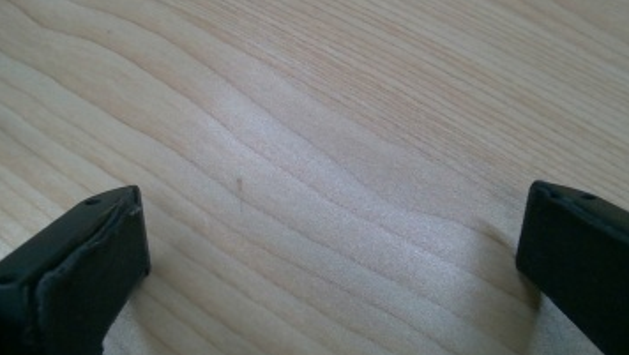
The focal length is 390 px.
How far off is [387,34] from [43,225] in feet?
0.39

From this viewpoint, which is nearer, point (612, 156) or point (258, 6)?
point (612, 156)

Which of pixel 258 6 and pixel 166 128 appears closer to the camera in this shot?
pixel 166 128

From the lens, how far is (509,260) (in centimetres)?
9.9

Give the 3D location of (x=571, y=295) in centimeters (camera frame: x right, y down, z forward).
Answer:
(4.8, 2.2, 7.4)

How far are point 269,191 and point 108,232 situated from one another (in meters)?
0.04

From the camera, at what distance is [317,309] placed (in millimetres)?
92

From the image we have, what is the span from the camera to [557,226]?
2.95 inches

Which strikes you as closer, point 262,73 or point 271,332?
point 271,332

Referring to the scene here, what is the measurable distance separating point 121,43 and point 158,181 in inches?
2.19

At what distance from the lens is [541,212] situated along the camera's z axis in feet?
0.26

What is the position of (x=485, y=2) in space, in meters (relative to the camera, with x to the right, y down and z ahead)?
(0.061, -0.063, 0.139)

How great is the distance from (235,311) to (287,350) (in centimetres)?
1.5

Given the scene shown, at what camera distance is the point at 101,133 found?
110 mm

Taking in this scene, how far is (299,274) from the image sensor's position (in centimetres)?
9.5

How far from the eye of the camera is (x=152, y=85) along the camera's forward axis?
11.9cm

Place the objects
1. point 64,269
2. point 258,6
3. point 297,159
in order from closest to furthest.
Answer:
point 64,269, point 297,159, point 258,6

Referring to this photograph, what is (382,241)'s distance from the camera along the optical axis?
100 millimetres

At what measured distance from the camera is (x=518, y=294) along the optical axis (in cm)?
9.6

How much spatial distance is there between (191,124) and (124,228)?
0.05 m

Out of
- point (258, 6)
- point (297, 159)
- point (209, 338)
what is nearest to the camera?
point (209, 338)

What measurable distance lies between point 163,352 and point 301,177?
5.4 centimetres

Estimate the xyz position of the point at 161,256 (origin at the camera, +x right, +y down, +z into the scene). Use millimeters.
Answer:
(-39, 20, 96)
